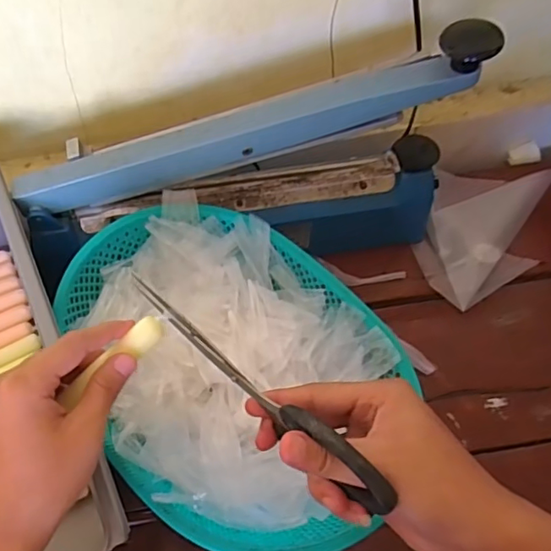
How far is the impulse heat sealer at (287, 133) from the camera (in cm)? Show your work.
Edge pixels: (22, 211), (503, 40)
True span ~ 45.6 cm
Apparent span = sqrt((503 - 22)**2 + (211 - 40)**2) = 510 px
Focal length ~ 560 px
Depth = focal length * true span / apparent span = 560 * 45.6 / 510 = 50.1 cm
